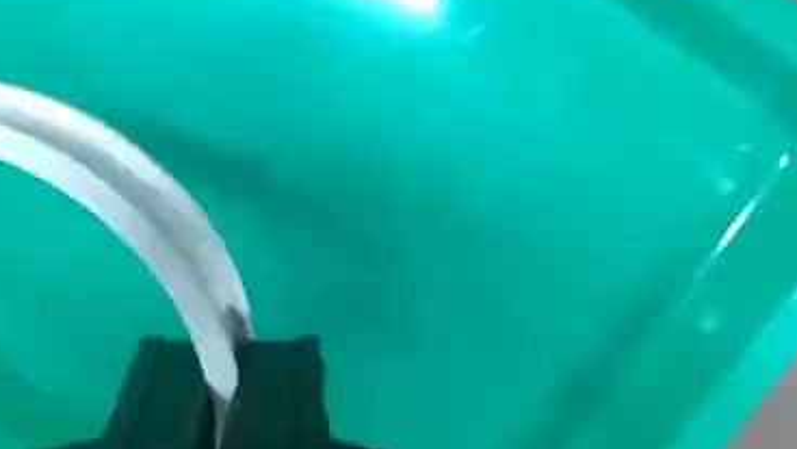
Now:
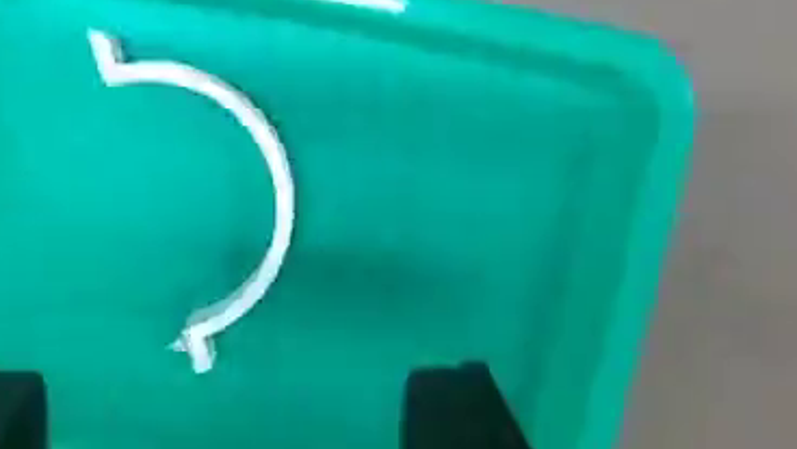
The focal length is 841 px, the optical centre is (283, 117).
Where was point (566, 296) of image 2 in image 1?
[647, 358]
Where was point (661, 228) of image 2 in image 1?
out of view
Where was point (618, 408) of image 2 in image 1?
out of view
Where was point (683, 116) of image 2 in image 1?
out of view
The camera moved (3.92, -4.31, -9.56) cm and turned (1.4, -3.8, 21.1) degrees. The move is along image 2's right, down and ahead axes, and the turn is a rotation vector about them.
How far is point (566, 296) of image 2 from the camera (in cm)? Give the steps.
In image 1: (647, 358)
Lens distortion: small
Corrected for the turn = (647, 358) rotated by (-1.4, 3.8, -21.1) degrees = (786, 225)
Shift in x = 786 − 566 = 220 px
Pixels from centre = 786 − 283 = 503 px
Depth = (focal length × move right − pixels from centre × move ahead) ÷ shift = (841 × 3.92 − 503 × (-9.56)) ÷ 220 = (3296.72 − (-4808.68)) ÷ 220 = 8105.4 ÷ 220 = 36.8 cm
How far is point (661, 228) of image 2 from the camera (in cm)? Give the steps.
In image 1: out of view, so can't triangulate
Depth ≈ 34.0 cm
